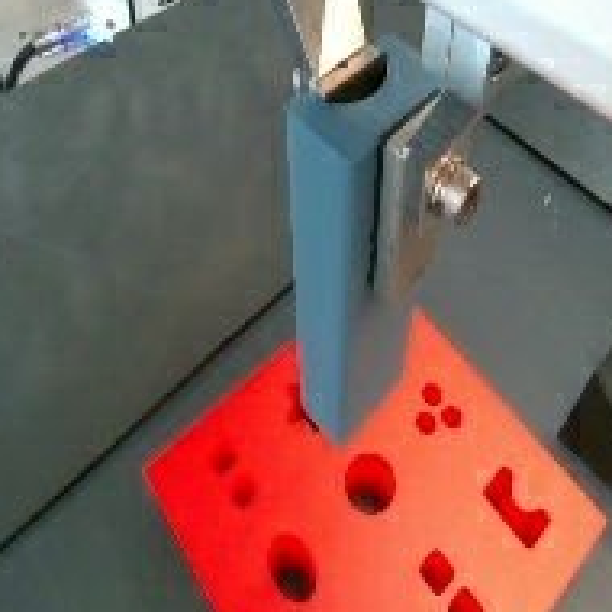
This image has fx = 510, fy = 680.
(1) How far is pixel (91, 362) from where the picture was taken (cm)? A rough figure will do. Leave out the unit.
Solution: 38
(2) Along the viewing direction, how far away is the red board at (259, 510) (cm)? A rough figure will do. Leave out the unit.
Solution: 34
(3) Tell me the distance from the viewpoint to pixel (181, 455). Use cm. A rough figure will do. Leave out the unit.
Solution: 36
